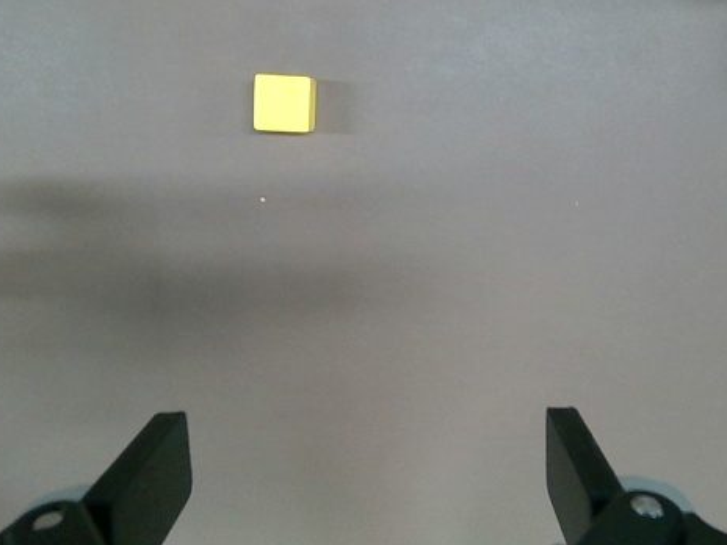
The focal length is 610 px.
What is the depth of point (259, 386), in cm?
63.1
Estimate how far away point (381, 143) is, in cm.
59.0
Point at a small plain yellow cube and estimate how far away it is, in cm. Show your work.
Pixel: (284, 96)
Opposite edges: (254, 103), (315, 103)
Size in the image = 315 - 254 = 61 px
Actual size ≈ 5.5 cm
Depth = focal length * actual size / size in the image = 610 * 5.5 / 61 = 55.0 cm
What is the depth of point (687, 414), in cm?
62.5
